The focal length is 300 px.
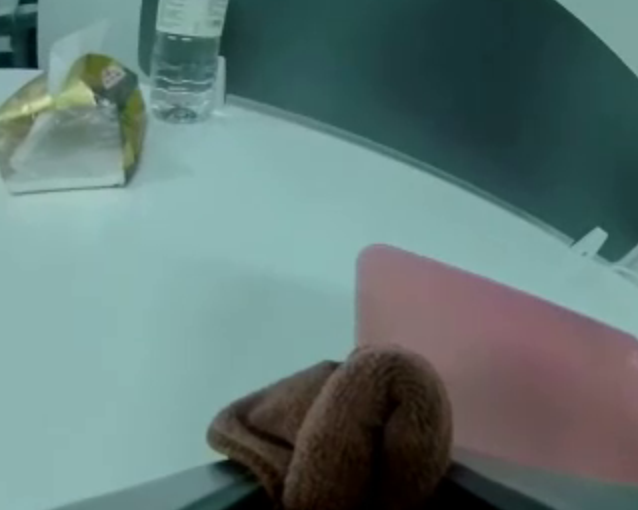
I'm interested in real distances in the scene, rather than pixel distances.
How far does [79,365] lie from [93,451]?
0.040m

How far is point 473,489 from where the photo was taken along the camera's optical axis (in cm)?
6.2

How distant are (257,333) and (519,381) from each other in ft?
0.589

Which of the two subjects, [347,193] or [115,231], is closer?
[115,231]

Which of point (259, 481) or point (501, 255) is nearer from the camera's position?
point (259, 481)

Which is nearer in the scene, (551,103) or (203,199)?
(203,199)

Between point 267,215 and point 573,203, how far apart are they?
1.405ft

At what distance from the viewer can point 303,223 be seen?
229mm

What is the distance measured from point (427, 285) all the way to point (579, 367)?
169 millimetres

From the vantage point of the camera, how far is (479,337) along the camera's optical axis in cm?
19.2

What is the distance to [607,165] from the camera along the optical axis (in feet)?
1.003

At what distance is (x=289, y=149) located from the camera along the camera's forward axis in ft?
1.020

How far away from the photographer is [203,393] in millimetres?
123

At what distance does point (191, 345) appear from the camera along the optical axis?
139 millimetres

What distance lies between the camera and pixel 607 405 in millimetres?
175

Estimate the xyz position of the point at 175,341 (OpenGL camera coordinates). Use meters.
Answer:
(-0.071, -0.040, -0.138)

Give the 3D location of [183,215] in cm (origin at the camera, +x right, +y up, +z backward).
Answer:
(-9.2, 2.9, -20.2)

